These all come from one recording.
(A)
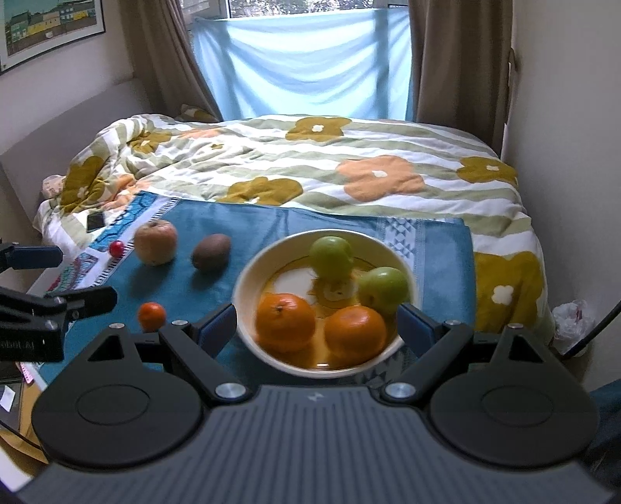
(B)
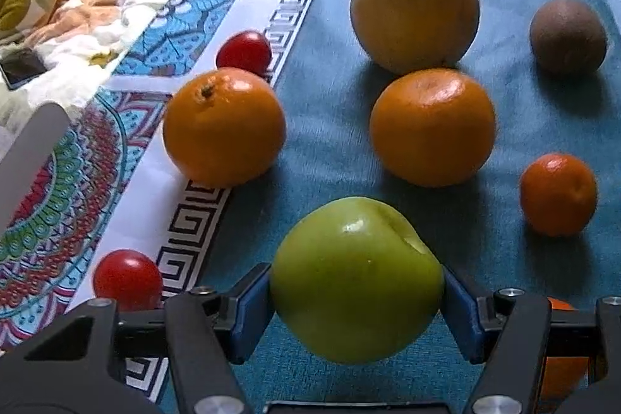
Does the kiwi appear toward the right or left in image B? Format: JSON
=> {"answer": "right"}
